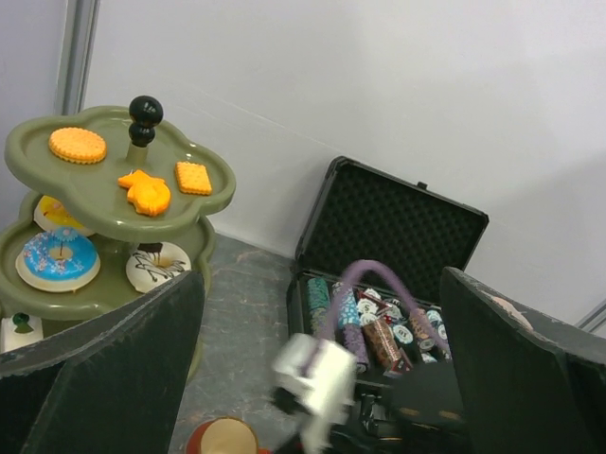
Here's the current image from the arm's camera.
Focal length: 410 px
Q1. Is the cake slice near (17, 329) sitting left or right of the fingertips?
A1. I'm going with left.

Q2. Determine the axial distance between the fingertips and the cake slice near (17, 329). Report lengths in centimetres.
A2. That'd be 11.1 cm.

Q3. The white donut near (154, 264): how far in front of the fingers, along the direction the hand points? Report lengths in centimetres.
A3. It's 17.4 cm.

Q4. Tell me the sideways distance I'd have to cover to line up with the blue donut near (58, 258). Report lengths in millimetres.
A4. Probably 259 mm to the left.

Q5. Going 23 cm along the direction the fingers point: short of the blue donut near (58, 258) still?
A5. No.

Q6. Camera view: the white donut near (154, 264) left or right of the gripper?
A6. Looks like left.

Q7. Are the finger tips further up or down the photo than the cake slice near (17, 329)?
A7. The finger tips are further up in the photo.

